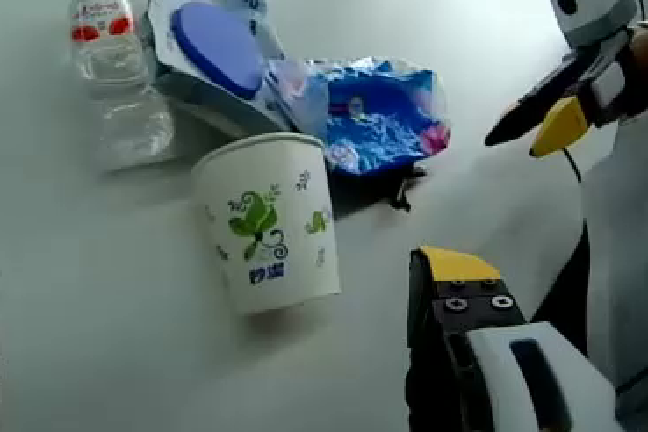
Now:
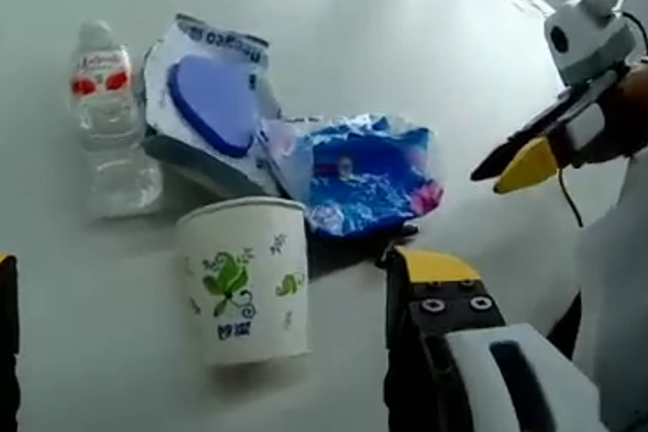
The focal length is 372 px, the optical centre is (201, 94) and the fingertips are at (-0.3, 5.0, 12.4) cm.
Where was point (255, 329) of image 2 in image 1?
[289, 269]
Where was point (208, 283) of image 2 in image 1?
[234, 225]
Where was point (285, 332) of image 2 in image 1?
[319, 271]
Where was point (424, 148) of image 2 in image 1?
[428, 90]
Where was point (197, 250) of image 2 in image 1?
[218, 193]
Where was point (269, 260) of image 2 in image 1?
[296, 197]
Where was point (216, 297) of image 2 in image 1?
[246, 239]
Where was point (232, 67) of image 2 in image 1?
[233, 13]
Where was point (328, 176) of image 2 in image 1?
[340, 116]
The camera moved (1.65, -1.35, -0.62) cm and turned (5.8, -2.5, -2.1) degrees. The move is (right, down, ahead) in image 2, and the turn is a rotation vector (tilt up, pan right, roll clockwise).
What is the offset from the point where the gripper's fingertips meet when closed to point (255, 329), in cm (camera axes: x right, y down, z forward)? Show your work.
Same point in image 1: (289, 269)
Lens distortion: large, but it has little effect on this depth
Corrected for the turn = (289, 269) rotated by (-5.8, 2.5, 2.1) degrees = (304, 324)
Parallax in x = 304 - 255 = 49 px
Pixels from centre = 304 - 201 = 103 px
Depth = (focal length · move right - pixels from centre · move ahead) / parallax = (372 · 1.65 - 103 · (-0.62)) / 49 = (613.8 - (-63.86)) / 49 = 677.66 / 49 = 13.8 cm
Right of the camera ≈ 2.3 cm
Down from the camera ≈ 10.3 cm
From the fingertips = (right, down, depth) - fingertips = (2.3, 10.3, 13.8) - (-0.3, 5.0, 12.4) = (2.6, 5.3, 1.4) cm
Between the fingers? no
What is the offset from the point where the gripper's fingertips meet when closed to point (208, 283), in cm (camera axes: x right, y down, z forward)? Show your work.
Same point in image 1: (234, 225)
Lens distortion: large, but it has little effect on this depth
Corrected for the turn = (234, 225) rotated by (-5.8, 2.5, 2.1) degrees = (246, 271)
Parallax in x = 246 - 208 = 38 px
Pixels from centre = 246 - 201 = 45 px
Depth = (focal length · move right - pixels from centre · move ahead) / parallax = (372 · 1.65 - 45 · (-0.62)) / 38 = (613.8 - (-27.9)) / 38 = 641.7 / 38 = 16.9 cm
Right of the camera ≈ 0.3 cm
Down from the camera ≈ 9.5 cm
From the fingertips = (right, down, depth) - fingertips = (0.3, 9.5, 16.9) - (-0.3, 5.0, 12.4) = (0.6, 4.5, 4.5) cm
Between the fingers? no
